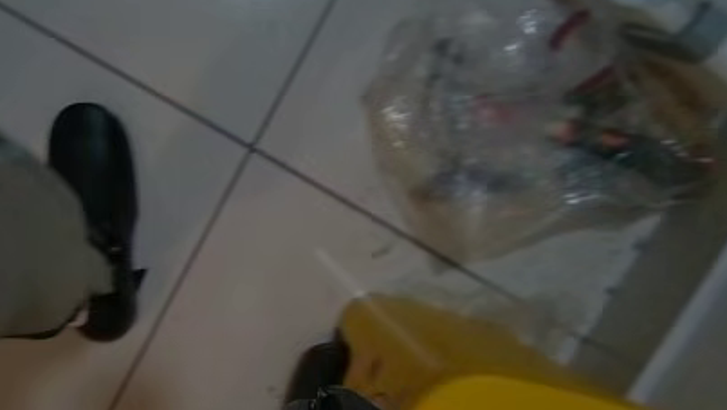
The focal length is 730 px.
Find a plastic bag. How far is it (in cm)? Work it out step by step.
Position in the image: (518, 130)
Edge pixels: (374, 149), (645, 73)
Size in the image = sqrt((645 - 374)**2 + (149 - 73)**2) = 281 px
Real size ~ 22.3 cm
Distance from the camera = focal length * real size / size in the image = 730 * 22.3 / 281 = 57.9 cm
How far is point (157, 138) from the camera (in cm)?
62.5
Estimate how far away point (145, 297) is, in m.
0.652
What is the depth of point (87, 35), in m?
0.601
